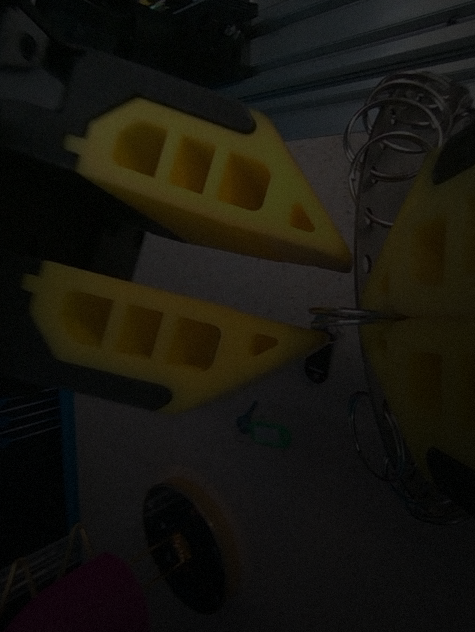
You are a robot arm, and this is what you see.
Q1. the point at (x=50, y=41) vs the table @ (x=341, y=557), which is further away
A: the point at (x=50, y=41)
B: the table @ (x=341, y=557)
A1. B: the table @ (x=341, y=557)

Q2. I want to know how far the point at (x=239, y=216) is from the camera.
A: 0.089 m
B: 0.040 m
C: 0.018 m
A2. A: 0.089 m

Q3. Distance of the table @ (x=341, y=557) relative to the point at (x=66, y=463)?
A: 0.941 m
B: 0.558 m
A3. B: 0.558 m

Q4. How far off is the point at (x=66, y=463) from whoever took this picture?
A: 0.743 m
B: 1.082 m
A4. A: 0.743 m

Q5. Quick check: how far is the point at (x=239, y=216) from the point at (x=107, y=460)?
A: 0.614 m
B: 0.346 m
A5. A: 0.614 m

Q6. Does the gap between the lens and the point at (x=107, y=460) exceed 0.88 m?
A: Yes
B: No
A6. B: No

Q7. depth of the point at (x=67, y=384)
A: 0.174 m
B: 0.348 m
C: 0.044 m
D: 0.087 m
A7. D: 0.087 m

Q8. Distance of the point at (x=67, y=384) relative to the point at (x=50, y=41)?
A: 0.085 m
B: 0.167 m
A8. A: 0.085 m

